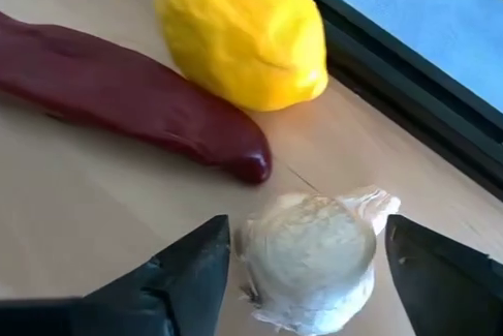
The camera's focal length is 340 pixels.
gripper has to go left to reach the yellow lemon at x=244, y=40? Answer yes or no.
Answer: Yes
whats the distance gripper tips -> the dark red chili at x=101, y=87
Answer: 3.3 in, roughly.
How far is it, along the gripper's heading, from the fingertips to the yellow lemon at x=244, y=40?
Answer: Around 0.7 in to go.
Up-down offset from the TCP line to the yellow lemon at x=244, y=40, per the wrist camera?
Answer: 2.3 in up relative to the gripper axis.
